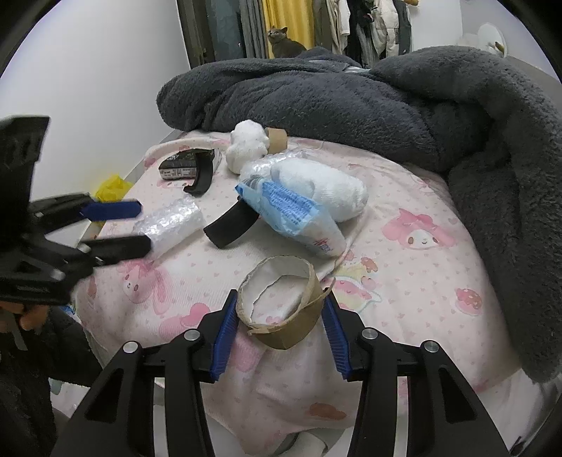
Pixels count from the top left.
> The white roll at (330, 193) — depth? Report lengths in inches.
5.1 in
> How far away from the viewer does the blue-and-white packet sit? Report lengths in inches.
4.3 in
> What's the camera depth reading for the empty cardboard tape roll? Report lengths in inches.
5.1 in
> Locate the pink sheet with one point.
(422, 281)
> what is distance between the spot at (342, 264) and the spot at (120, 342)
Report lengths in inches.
7.8 in
